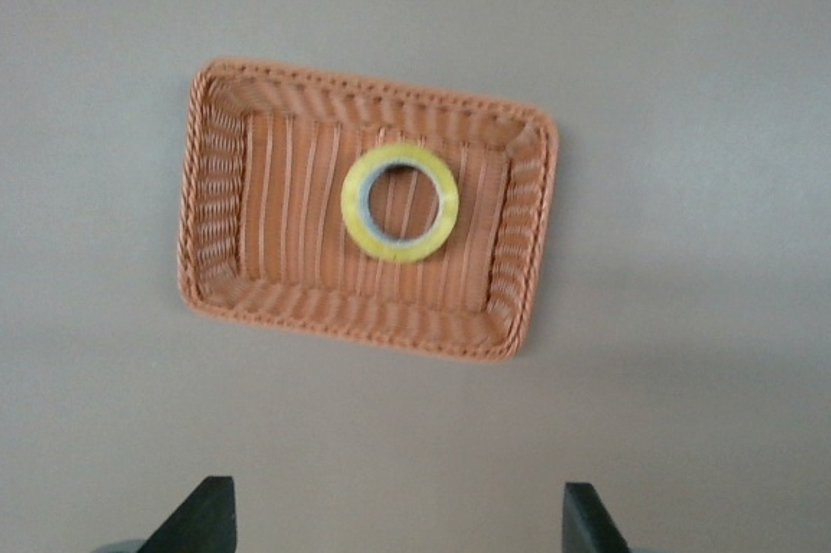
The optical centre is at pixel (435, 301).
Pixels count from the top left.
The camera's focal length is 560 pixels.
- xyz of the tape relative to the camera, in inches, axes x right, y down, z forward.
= (-2.2, -2.2, 21.2)
